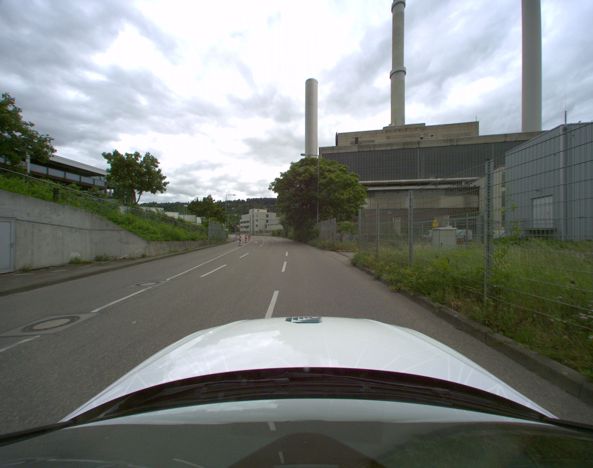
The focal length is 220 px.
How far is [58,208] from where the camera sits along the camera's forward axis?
999 cm

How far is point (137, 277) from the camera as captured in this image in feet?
27.6

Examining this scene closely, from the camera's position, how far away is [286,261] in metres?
12.2

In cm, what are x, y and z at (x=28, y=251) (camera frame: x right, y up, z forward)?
(-1077, -73, 877)

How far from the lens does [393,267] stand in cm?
657

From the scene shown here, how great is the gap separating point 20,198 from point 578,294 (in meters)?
15.3

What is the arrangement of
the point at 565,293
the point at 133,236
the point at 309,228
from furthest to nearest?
1. the point at 309,228
2. the point at 133,236
3. the point at 565,293

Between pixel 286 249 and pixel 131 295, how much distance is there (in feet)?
50.3

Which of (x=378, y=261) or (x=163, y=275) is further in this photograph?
(x=163, y=275)

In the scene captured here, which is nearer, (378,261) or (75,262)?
(378,261)

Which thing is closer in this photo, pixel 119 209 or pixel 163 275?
pixel 163 275

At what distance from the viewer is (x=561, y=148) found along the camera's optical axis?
2.66 meters

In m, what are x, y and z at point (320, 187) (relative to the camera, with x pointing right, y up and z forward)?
(2.56, 5.87, 29.19)

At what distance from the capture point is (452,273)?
4.41m

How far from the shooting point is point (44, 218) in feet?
30.7

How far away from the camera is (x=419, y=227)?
5.74 m

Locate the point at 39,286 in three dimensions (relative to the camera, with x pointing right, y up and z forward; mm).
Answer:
(-8068, -1642, 6855)

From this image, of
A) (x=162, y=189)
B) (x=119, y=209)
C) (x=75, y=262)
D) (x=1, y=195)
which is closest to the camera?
(x=1, y=195)

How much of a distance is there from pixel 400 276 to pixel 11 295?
35.0 ft

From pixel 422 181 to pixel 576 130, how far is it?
73754 millimetres

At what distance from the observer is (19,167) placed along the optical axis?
13.1 m

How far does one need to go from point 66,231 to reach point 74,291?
6.03 m

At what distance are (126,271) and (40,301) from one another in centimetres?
453
